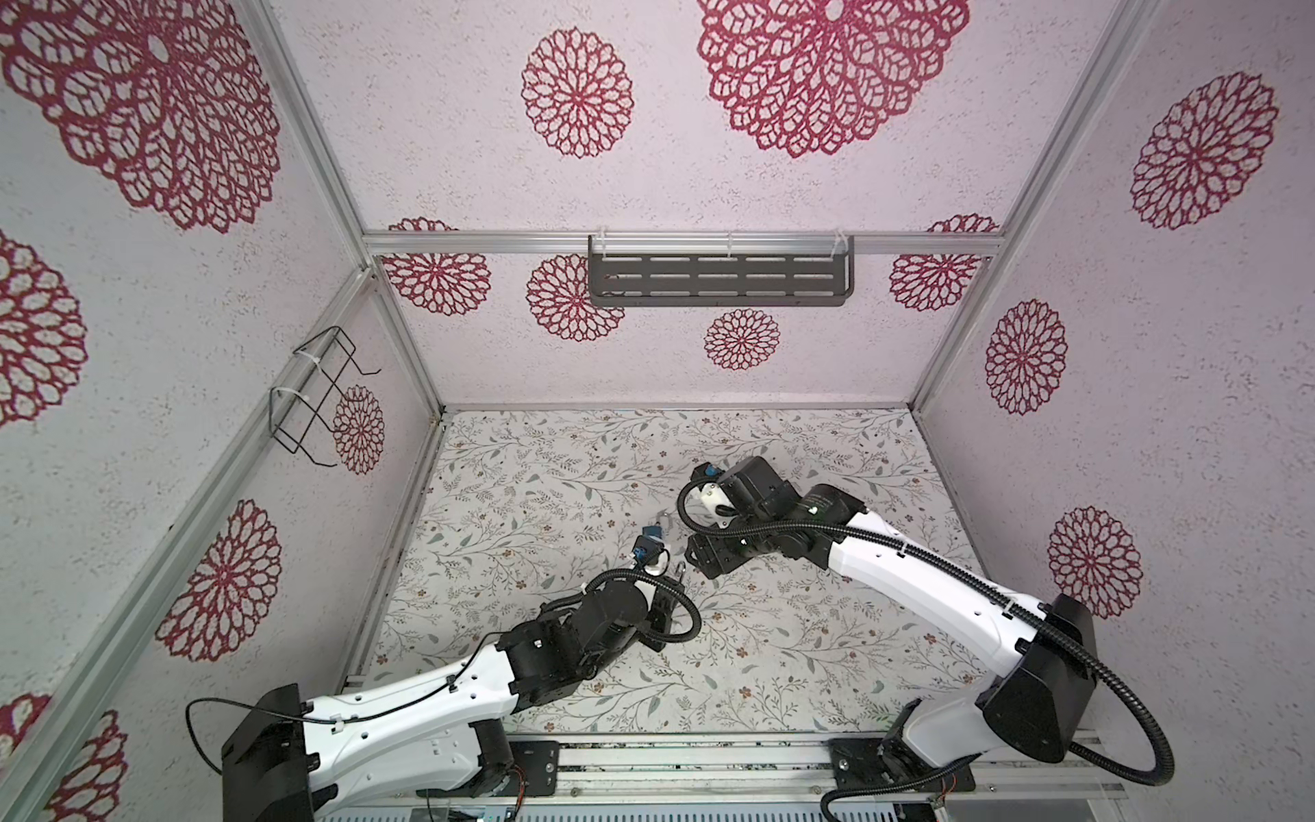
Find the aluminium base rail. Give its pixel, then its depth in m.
(772, 768), 0.766 m
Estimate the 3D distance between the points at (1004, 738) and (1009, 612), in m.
0.13
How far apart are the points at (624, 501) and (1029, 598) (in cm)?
73.2
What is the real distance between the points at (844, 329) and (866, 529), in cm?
72.6
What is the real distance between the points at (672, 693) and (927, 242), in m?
0.93
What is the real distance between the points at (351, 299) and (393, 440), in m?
0.32
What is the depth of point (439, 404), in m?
1.25
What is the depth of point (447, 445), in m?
1.17
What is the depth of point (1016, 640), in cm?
42.6
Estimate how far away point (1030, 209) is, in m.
0.89
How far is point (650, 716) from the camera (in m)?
0.81
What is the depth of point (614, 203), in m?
0.91
